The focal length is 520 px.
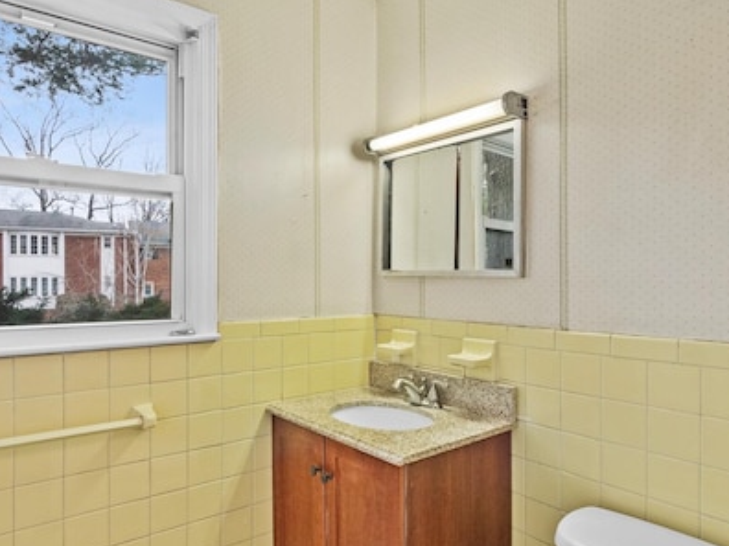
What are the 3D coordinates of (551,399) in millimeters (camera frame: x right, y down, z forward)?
(562, 387, 1578)

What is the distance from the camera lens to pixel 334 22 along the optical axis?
209cm

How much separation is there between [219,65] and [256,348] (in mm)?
976

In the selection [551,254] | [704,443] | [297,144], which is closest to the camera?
[704,443]

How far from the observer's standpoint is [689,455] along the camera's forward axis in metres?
1.31

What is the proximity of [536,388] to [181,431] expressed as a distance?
113 cm

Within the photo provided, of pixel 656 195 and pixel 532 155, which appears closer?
pixel 656 195

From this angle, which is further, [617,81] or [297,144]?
[297,144]

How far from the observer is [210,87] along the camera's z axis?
1.74m

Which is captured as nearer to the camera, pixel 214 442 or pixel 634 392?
pixel 634 392

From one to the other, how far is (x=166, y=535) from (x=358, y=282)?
3.75ft

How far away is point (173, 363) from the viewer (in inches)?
64.2

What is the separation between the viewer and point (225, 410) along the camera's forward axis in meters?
1.73

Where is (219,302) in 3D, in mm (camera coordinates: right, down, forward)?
(-494, 103, 1747)

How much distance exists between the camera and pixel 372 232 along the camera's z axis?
2.19 meters

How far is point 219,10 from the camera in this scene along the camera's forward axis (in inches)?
70.4

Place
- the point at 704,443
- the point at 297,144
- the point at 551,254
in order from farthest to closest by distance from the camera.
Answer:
the point at 297,144 → the point at 551,254 → the point at 704,443

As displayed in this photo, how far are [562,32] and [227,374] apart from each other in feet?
4.93

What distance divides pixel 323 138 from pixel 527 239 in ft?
2.88

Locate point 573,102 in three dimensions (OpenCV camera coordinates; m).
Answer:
(0.61, -0.50, 1.58)

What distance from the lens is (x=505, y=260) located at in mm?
1714

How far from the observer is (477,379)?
69.5 inches

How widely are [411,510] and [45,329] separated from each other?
115 centimetres
